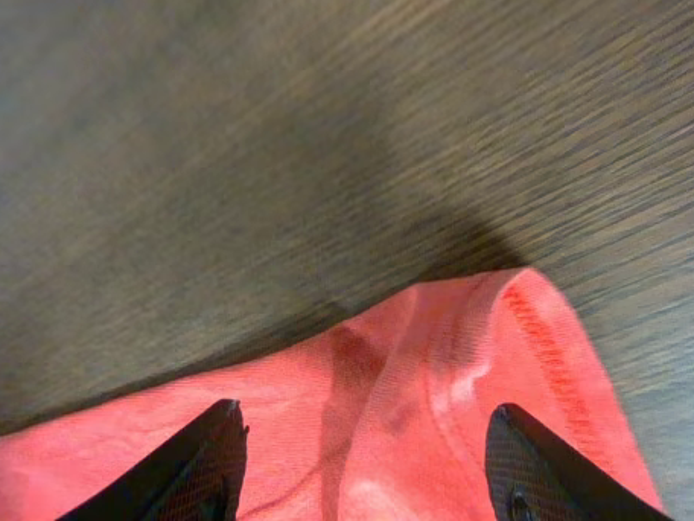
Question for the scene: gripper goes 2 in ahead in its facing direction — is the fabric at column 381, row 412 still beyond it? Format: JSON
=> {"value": false}
